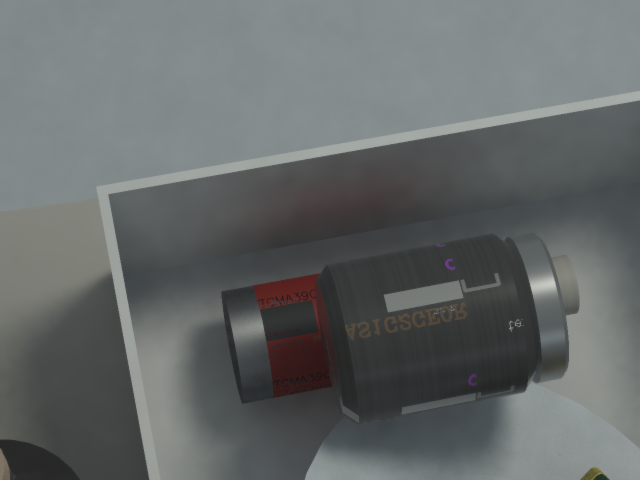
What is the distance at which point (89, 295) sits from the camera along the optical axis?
97.9 centimetres

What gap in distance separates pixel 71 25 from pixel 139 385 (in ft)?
4.145

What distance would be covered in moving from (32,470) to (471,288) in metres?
0.216

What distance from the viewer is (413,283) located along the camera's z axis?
0.834m

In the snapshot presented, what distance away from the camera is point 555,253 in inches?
39.15

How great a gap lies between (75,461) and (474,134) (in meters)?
0.257

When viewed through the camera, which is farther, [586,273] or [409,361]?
[586,273]

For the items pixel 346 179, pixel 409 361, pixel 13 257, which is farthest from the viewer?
pixel 13 257

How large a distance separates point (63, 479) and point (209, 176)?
0.611 ft

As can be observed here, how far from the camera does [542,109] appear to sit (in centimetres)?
89.3

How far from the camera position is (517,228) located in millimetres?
998

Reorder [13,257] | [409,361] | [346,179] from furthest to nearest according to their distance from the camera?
1. [13,257]
2. [346,179]
3. [409,361]

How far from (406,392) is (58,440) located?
20.8cm

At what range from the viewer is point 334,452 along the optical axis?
0.864 metres

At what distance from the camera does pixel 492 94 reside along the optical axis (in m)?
2.049

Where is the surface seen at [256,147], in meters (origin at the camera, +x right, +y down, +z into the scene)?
(-0.067, -0.098, 2.016)

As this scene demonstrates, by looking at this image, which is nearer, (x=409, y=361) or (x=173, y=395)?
(x=409, y=361)

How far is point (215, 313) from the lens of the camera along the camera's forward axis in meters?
0.975

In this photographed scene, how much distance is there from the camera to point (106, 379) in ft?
3.163

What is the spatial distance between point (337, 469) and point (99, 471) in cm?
14.6

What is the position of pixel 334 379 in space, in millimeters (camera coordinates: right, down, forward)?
(7, 63, 862)

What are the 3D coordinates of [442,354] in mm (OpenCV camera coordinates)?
(53, 50, 829)

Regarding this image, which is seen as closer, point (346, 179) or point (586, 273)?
point (346, 179)
